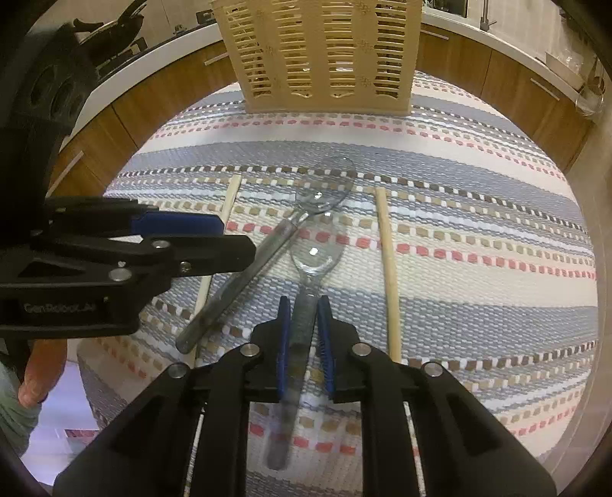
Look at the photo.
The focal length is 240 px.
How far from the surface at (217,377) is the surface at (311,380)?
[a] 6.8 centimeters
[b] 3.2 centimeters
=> a
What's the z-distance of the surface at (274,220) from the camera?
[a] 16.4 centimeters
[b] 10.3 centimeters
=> a
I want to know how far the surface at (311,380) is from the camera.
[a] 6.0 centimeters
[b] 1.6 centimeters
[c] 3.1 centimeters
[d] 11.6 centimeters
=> d
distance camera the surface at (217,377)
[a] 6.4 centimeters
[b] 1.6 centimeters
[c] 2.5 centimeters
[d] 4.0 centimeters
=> a
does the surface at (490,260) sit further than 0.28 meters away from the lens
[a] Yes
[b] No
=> b
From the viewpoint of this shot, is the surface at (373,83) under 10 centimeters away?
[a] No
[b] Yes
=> a
